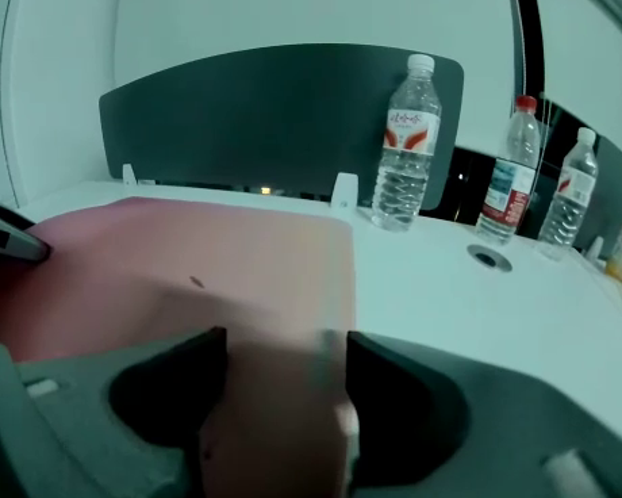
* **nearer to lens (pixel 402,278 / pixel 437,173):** Pixel 402,278.
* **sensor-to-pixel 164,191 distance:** 14.0 inches.
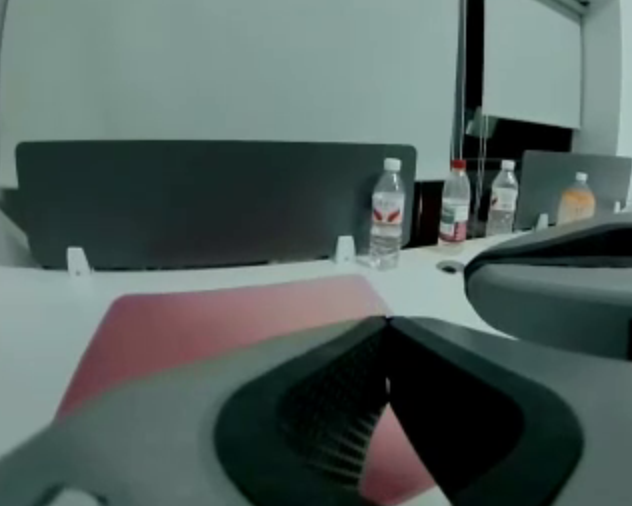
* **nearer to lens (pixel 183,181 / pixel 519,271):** Pixel 519,271.
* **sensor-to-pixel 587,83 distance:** 34.8 inches.
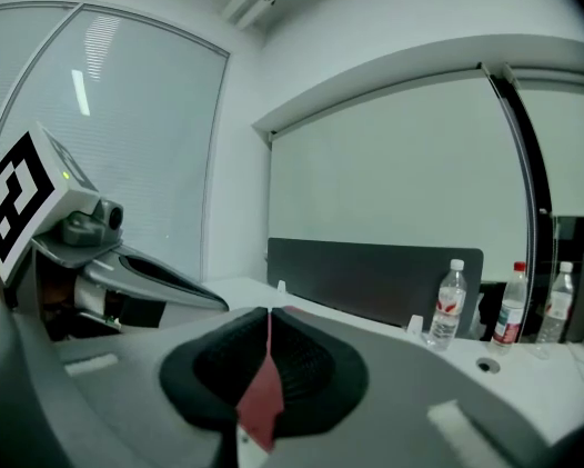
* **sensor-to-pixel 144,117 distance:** 21.0 inches.
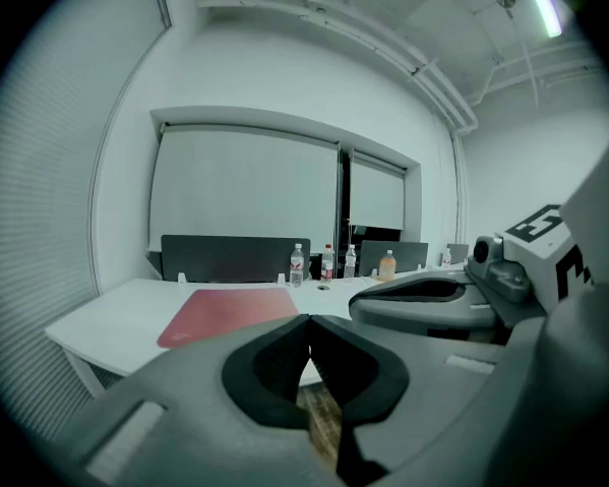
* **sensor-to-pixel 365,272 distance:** 38.7 inches.
